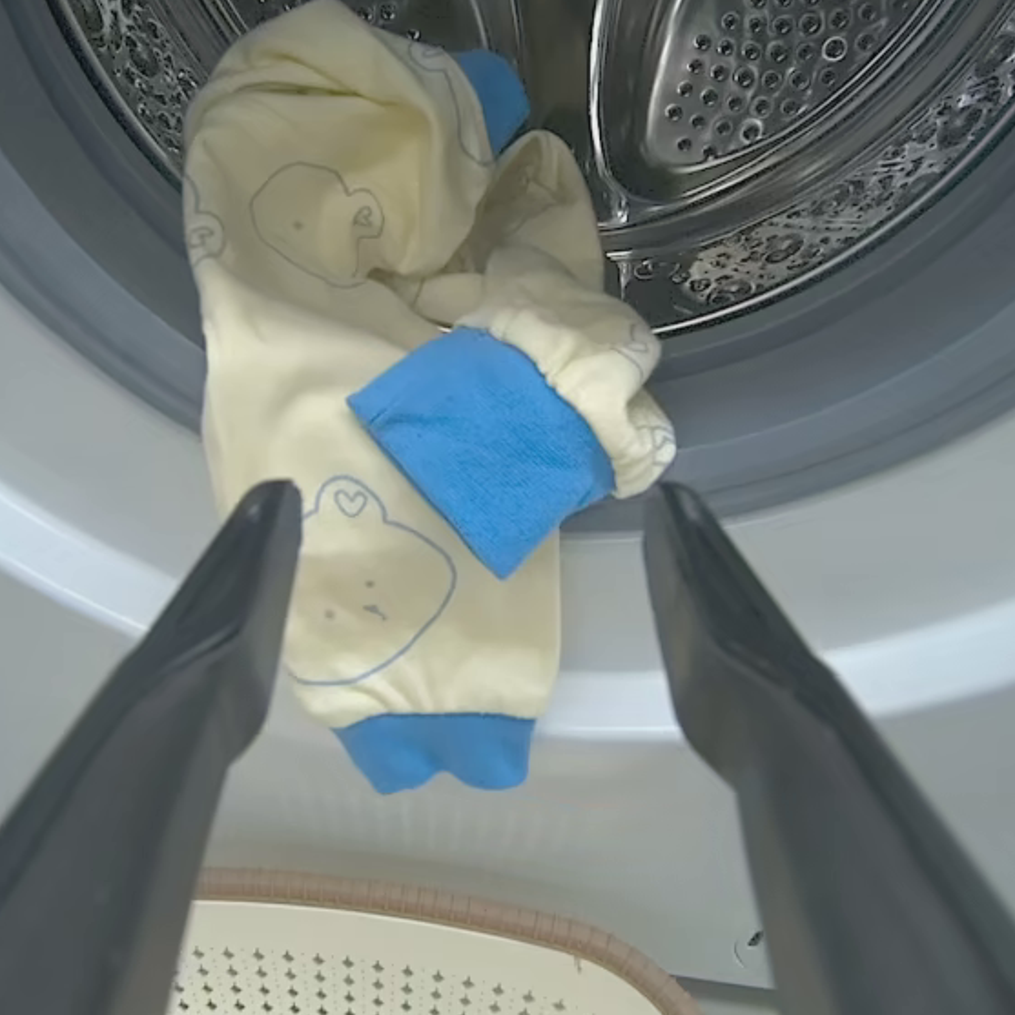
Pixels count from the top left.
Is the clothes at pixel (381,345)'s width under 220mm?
yep
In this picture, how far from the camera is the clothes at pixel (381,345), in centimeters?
24.1cm
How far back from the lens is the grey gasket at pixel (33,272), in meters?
0.223m
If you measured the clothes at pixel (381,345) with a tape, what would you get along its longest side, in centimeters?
24.5cm
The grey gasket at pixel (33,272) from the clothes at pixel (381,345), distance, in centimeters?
8.9cm
